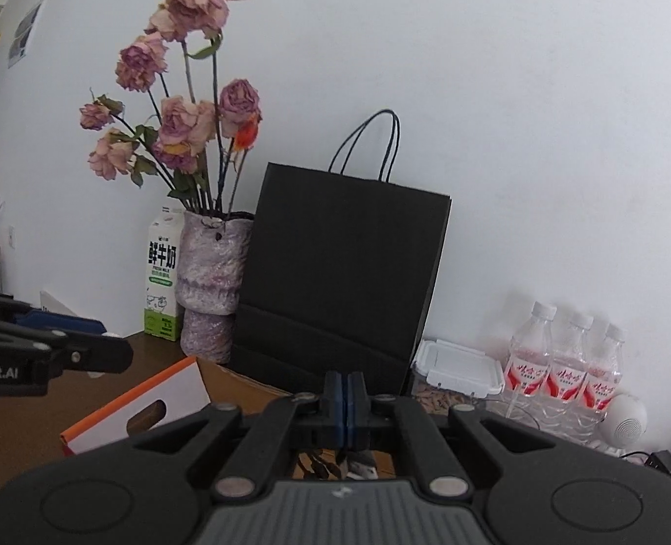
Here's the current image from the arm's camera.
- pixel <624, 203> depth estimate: 39.4 centimeters.
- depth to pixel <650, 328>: 39.2 centimeters.
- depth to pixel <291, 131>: 56.8 centimeters.
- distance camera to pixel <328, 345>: 46.5 centimeters.
